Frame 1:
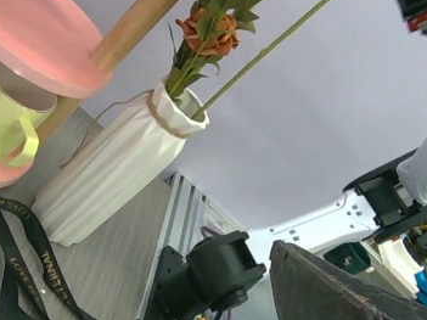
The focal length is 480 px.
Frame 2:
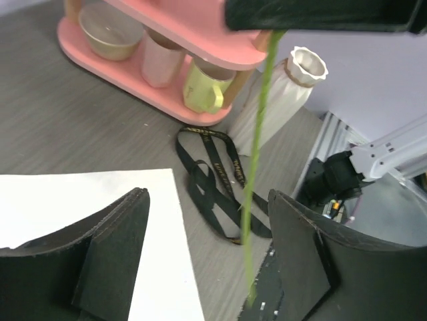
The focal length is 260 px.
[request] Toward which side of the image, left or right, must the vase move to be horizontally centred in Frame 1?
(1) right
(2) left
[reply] 1
